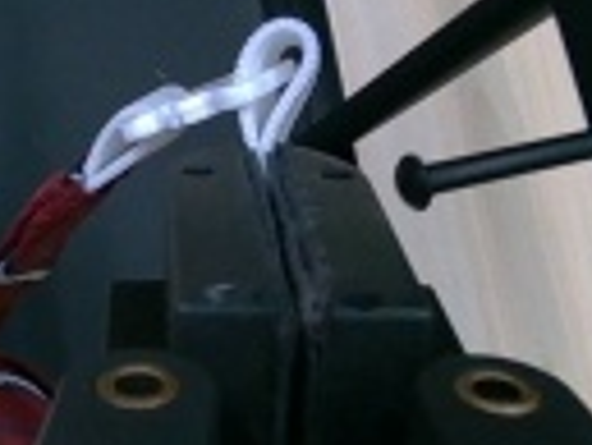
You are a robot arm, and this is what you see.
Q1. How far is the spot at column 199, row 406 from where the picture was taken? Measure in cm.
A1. 7.0 centimetres.

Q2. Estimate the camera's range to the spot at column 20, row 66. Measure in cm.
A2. 31.8 centimetres.

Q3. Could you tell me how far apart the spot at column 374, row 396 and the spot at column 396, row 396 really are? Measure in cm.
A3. 0.2 centimetres.

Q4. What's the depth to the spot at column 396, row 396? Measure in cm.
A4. 8.0 centimetres.

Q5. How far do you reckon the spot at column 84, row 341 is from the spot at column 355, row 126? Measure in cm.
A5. 10.8 centimetres.

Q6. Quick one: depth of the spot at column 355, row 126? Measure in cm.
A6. 28.4 centimetres.

